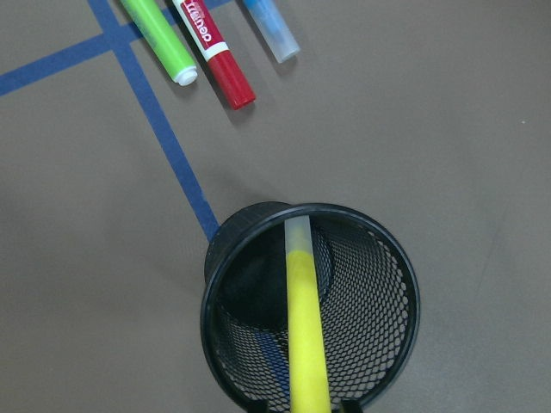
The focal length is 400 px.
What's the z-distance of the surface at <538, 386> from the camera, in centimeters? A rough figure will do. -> 29 cm
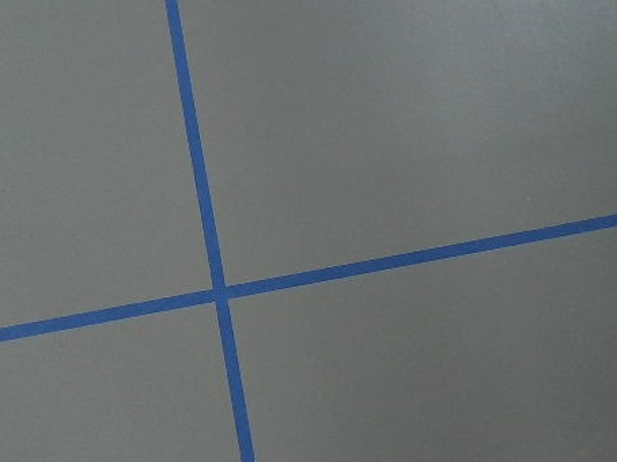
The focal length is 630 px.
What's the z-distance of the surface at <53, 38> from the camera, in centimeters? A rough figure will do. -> 53 cm
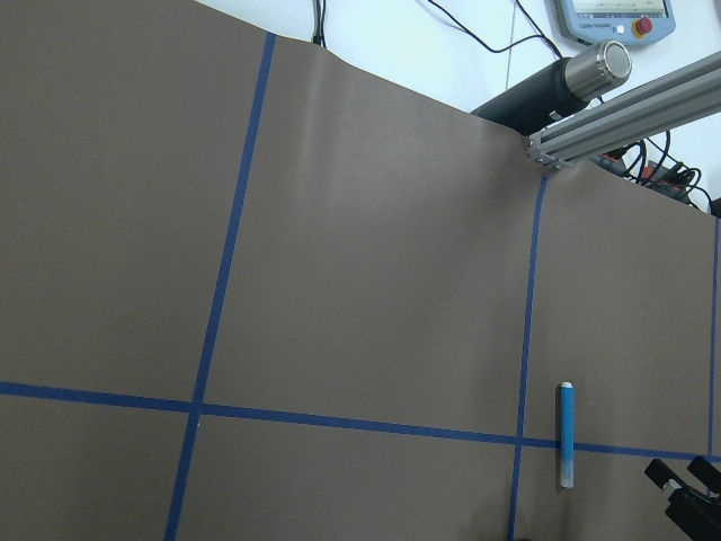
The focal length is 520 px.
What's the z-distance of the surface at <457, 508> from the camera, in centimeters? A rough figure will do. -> 61 cm
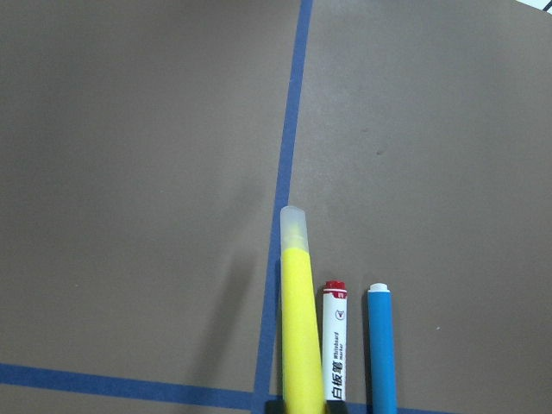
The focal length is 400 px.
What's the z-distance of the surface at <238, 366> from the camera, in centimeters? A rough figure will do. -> 25 cm
